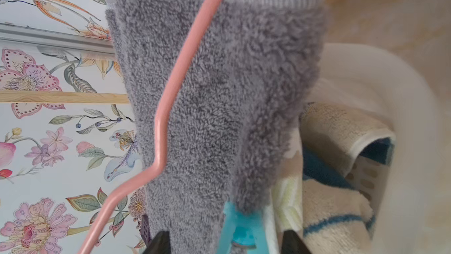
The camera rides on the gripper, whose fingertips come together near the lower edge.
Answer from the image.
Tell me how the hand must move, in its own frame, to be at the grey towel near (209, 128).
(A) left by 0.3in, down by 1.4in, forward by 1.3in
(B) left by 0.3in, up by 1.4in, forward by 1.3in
B
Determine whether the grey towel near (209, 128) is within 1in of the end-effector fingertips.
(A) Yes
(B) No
B
